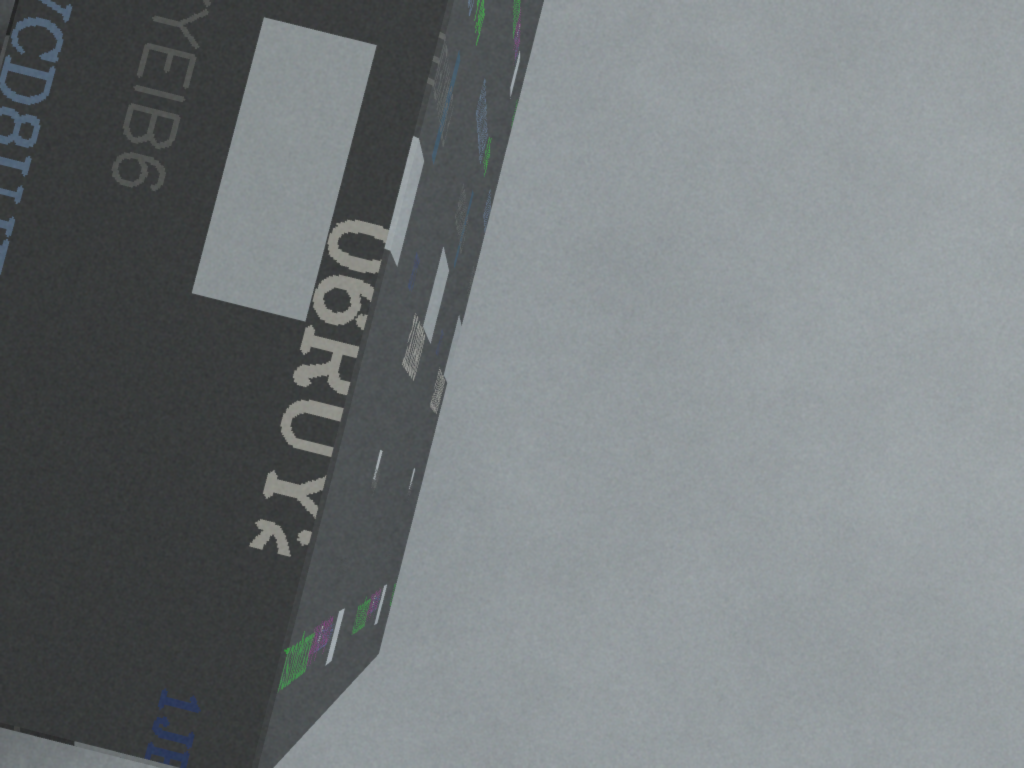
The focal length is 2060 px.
the spot at pixel 55,216 to the spot at pixel 106,482 dist (mm) ... 39
more distant of the spot at pixel 392,357 / the spot at pixel 302,266 ... spot at pixel 392,357
camera depth of the spot at pixel 392,1 (mm) ... 297
estimated depth of the spot at pixel 55,216 (mm) ... 295
